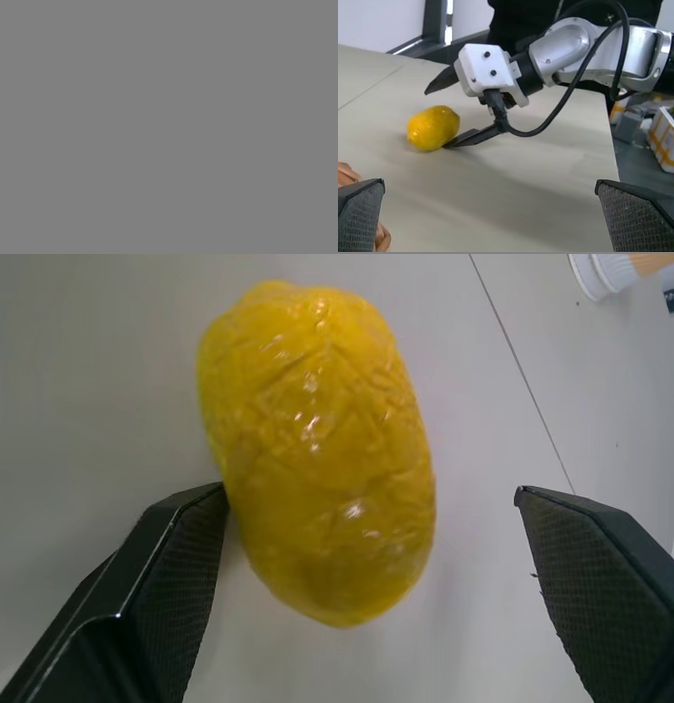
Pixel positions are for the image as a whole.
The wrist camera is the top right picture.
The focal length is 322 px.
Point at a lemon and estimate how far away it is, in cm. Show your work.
Pixel: (433, 128)
Opposite edges: (407, 140), (458, 115)
Apparent span = √((458 - 407)² + (140 - 115)²) = 57 px
Actual span ≈ 6.9 cm
Depth = focal length × actual span / apparent span = 322 × 6.9 / 57 = 39.0 cm
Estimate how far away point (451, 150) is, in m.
0.391
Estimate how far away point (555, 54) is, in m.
0.326
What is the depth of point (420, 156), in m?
0.374
